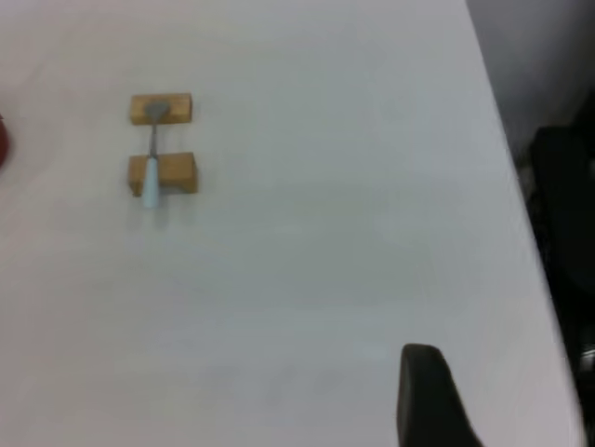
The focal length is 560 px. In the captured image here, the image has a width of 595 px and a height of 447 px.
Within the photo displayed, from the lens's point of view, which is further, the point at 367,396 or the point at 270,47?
the point at 270,47

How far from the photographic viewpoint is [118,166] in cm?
58.6

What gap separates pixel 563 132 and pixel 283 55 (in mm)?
574

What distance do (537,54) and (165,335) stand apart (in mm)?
889

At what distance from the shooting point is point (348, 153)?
59.8cm

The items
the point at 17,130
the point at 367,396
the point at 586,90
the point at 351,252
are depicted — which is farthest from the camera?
the point at 586,90

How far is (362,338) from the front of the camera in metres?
0.50

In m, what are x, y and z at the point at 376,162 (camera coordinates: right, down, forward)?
(0.088, -0.069, 0.592)

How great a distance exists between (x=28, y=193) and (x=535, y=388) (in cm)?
50.6

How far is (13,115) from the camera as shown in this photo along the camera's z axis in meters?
0.62

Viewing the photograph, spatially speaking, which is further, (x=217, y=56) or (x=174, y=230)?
(x=217, y=56)

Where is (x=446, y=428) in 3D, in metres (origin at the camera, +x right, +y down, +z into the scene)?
(0.024, 0.031, 0.089)

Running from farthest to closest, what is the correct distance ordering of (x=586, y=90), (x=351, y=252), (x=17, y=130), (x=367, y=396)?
1. (x=586, y=90)
2. (x=17, y=130)
3. (x=351, y=252)
4. (x=367, y=396)

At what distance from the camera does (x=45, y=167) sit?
584 millimetres

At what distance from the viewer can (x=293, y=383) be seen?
1.581 ft

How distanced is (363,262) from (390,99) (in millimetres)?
205

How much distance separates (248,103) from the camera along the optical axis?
62.8 centimetres

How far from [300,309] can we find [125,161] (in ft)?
0.79

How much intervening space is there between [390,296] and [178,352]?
0.20 m

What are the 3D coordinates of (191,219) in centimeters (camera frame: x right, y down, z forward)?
(-10.0, -0.9, 55.7)

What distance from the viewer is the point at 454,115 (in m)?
0.62

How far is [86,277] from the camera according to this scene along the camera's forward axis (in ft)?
1.72

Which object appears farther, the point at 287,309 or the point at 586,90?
the point at 586,90
